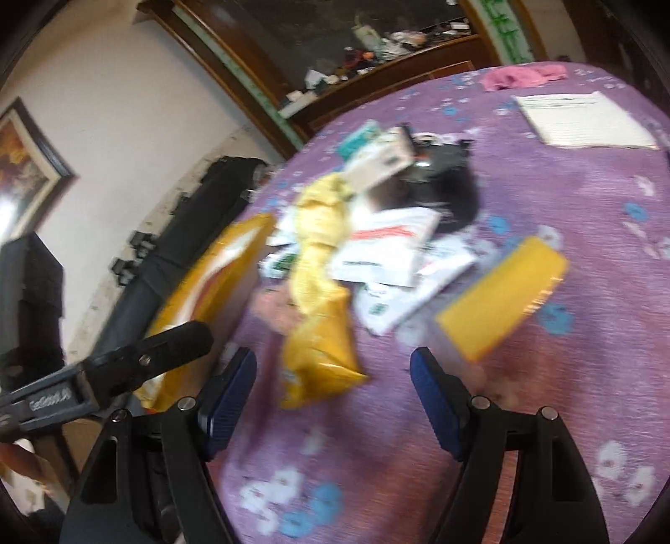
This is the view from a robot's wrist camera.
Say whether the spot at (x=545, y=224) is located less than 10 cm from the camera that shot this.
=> no
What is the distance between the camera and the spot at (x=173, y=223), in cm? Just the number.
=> 118.2
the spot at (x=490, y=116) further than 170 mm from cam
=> yes
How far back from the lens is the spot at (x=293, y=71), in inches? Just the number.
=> 46.4
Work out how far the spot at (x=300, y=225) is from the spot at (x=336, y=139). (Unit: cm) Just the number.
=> 44.1
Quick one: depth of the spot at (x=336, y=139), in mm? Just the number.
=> 559
